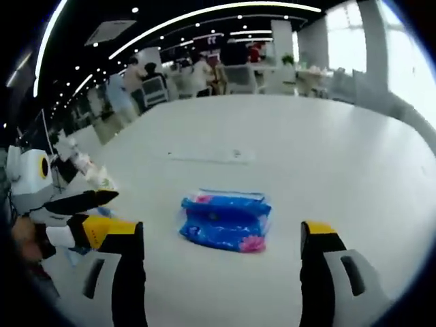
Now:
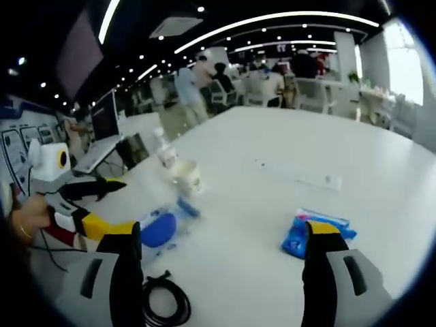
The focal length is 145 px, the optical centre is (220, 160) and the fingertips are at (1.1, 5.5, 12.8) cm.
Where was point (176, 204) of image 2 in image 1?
[95, 207]
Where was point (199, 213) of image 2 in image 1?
[109, 211]
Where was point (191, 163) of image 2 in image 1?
[100, 166]
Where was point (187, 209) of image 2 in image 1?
[100, 210]
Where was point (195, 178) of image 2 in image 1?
[102, 178]
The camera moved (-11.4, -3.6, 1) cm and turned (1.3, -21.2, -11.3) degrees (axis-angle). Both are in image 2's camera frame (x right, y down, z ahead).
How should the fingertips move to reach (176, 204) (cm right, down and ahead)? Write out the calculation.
Match in image 1: (95, 207)
Lens distortion: too large to triangulate
Depth ≈ 34.7 cm
Right of the camera ≈ -11.3 cm
Down from the camera ≈ 11.1 cm
Offset = (right, down, depth) - fingertips = (-11.3, 11.1, 34.7) - (1.1, 5.5, 12.8) = (-12.4, 5.6, 21.9) cm
Between the fingers? no
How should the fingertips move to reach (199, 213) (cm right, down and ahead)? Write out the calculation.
Match in image 1: (109, 211)
Lens distortion: too large to triangulate
Depth ≈ 29.2 cm
Right of the camera ≈ -4.6 cm
Down from the camera ≈ 11.2 cm
Offset = (right, down, depth) - fingertips = (-4.6, 11.2, 29.2) - (1.1, 5.5, 12.8) = (-5.7, 5.7, 16.4) cm
Between the fingers? no
